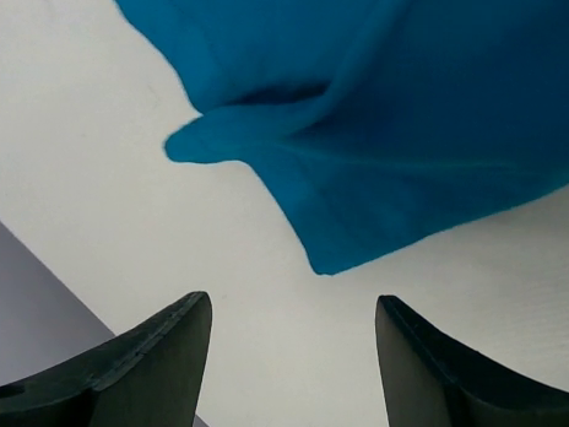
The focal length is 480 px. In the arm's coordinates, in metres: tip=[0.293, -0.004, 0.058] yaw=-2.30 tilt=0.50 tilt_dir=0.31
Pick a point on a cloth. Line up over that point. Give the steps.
Cloth: at (408, 92)
Going straight down, the gripper lands at: (341, 237)
Gap right in the image ≈ 0.021 m
Gap up in the image ≈ 0.059 m
Image right, in the arm's axes = (cos(yaw), sin(yaw)) = (cos(-2.30), sin(-2.30)) = (-0.666, -0.746)
Image up, in the arm's axes = (-sin(yaw), cos(yaw)) = (0.746, -0.666)
Move = gap right × image right + gap up × image up = 0.021 × (-0.666, -0.746) + 0.059 × (0.746, -0.666) = (0.030, -0.055) m
Goal = tip + move = (0.293, -0.004) + (0.030, -0.055) = (0.323, -0.059) m
Distance to move = √(0.030² + (-0.055)²) = 0.063 m
Lined up before moving (within 0.02 m)? 0.063 ≥ 0.02, so no
